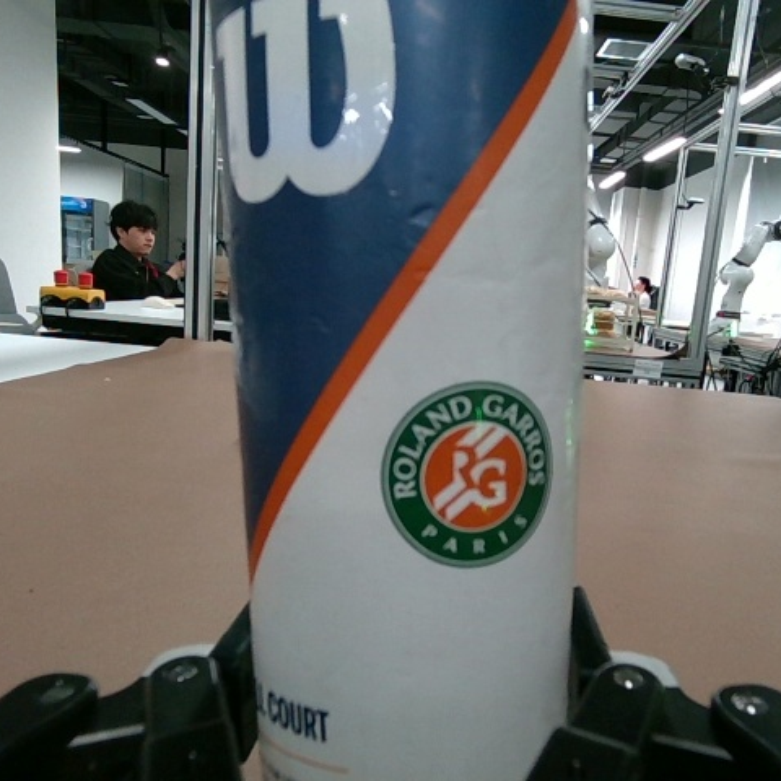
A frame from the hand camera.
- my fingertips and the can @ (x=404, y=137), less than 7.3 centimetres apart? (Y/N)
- N
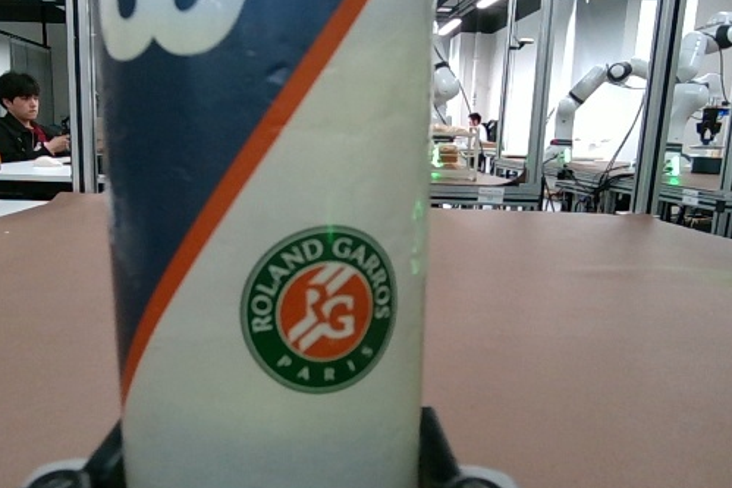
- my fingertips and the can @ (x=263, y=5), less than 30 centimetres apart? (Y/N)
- Y
